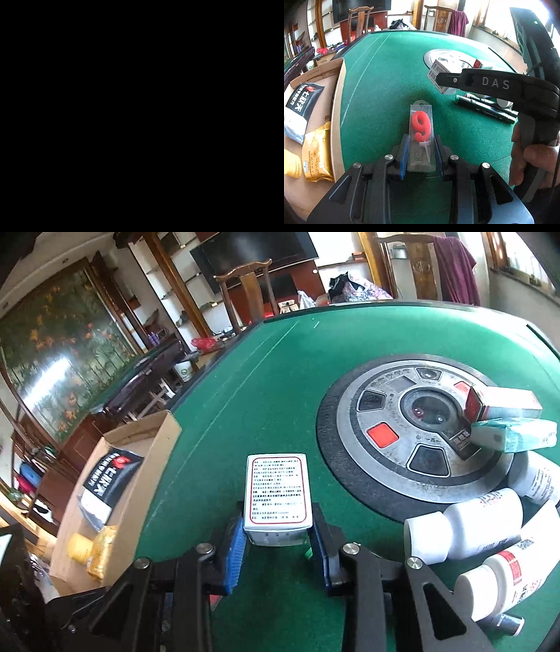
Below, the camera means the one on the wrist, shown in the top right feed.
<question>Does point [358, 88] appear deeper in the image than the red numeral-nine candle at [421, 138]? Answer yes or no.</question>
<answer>Yes.</answer>
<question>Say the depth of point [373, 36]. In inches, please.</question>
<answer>16.1 inches.</answer>
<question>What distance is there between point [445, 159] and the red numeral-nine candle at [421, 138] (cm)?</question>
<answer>3.9 centimeters.</answer>
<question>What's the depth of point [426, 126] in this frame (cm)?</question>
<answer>11.6 centimeters.</answer>
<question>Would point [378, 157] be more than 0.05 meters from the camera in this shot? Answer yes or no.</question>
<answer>Yes.</answer>
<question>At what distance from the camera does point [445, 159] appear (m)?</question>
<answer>0.076 meters.</answer>
